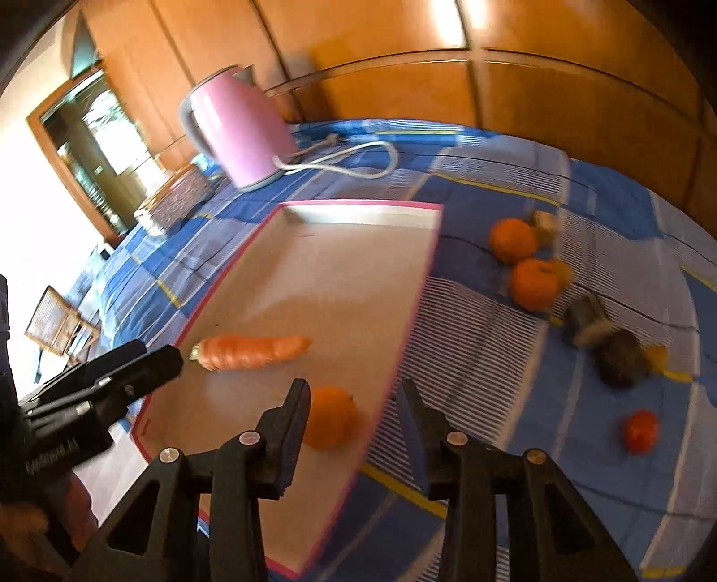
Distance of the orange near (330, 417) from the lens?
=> 14 centimetres
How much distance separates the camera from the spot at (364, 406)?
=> 17 centimetres
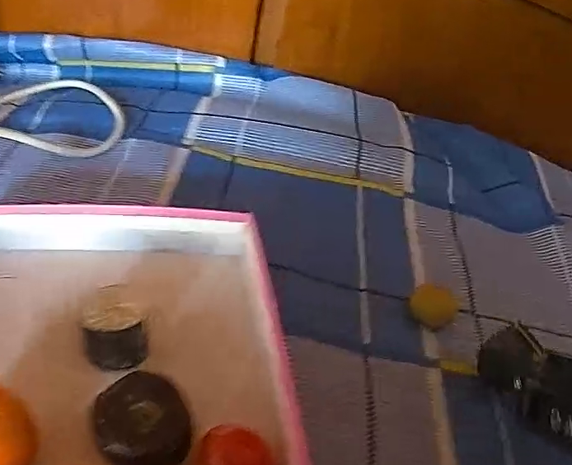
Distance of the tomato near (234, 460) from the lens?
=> 18 centimetres
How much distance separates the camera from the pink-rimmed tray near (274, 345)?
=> 22 centimetres
